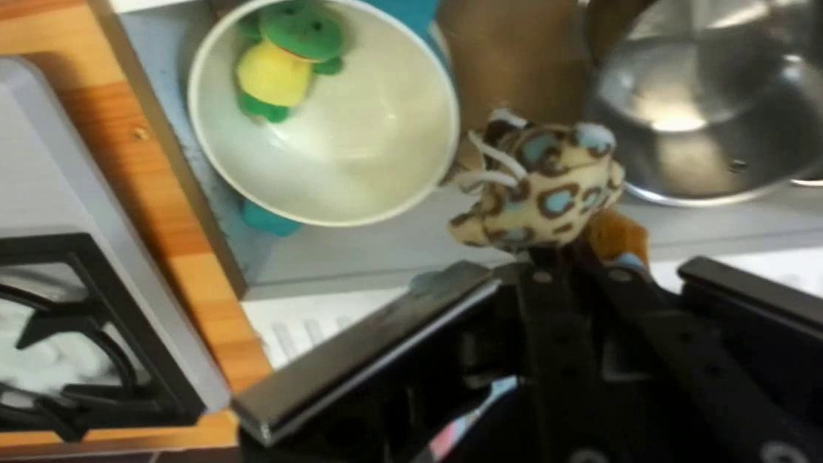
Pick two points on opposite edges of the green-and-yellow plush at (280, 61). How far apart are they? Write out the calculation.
Physical span: about 4.9 cm
Endpoints: (238, 61), (341, 61)
Span in pixels = 341 - 238 = 103 px
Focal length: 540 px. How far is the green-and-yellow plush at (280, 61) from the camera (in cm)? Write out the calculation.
Distance = focal length * physical span / span in pixels = 540 * 4.9 / 103 = 25.7 cm
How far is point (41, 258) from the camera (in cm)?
22.9
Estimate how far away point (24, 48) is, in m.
0.209
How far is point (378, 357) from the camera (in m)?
0.098
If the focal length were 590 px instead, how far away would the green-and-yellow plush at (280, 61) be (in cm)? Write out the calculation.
Distance = focal length * physical span / span in pixels = 590 * 4.9 / 103 = 28.1 cm
